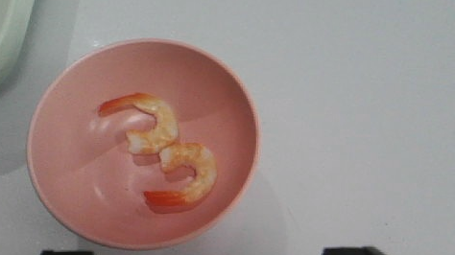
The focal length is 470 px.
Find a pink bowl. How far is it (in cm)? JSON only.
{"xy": [89, 181], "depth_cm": 31.0}
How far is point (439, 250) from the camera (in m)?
0.305
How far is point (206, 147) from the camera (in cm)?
31.9
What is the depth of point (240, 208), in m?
0.319
